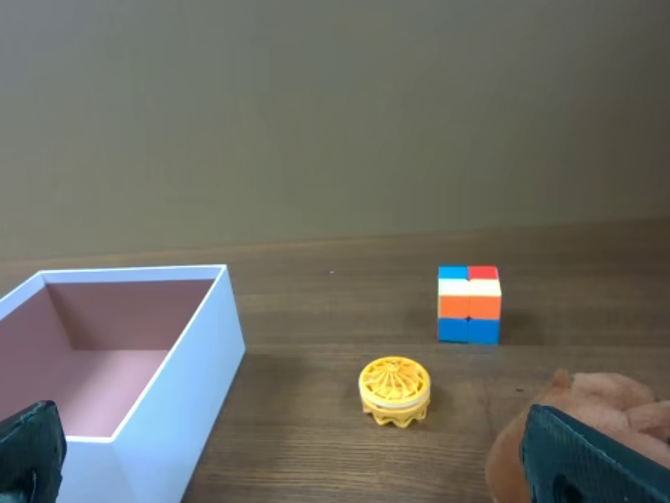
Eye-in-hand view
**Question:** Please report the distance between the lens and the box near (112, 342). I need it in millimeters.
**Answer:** Around 455 millimetres

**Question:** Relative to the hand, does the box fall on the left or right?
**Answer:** Left

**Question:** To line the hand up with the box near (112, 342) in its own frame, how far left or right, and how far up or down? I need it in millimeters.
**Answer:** Left by 184 millimetres; down by 196 millimetres

